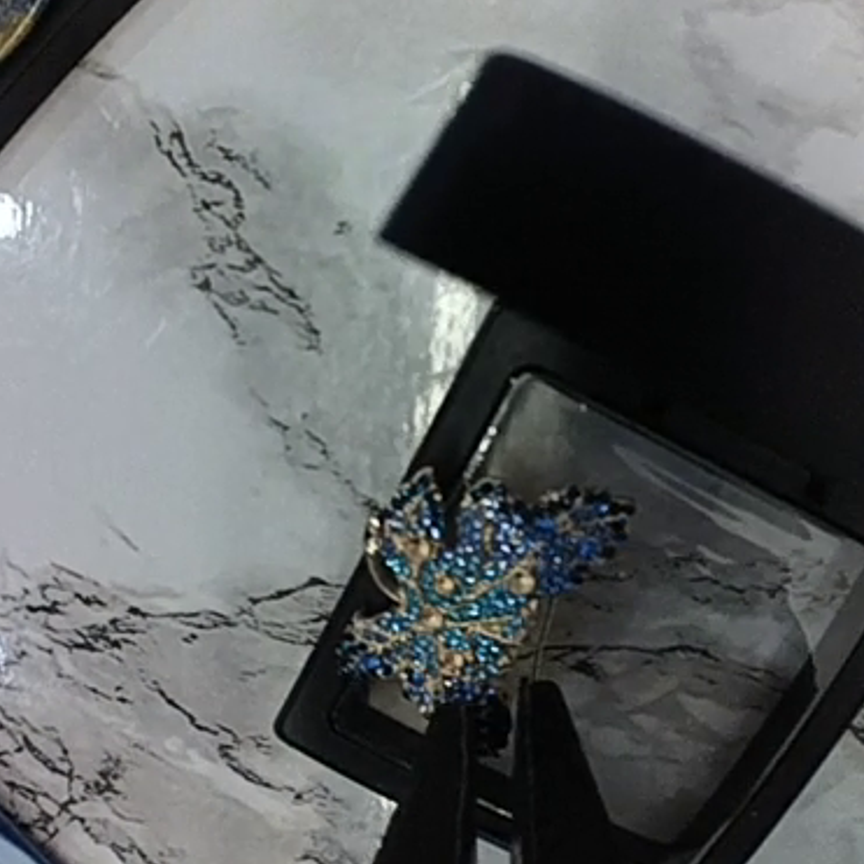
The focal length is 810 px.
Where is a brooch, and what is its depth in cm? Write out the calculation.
Location: (466, 595)
Endpoints: (390, 505), (532, 622)
Span in pixels = sqrt((532 - 390)**2 + (622 - 505)**2) = 184 px
Actual span ~ 2.2 cm
Distance from the camera = focal length * actual span / span in pixels = 810 * 2.2 / 184 = 9.7 cm
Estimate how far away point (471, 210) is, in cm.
10.4
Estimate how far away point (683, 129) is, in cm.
10.3
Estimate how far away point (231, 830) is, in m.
0.113
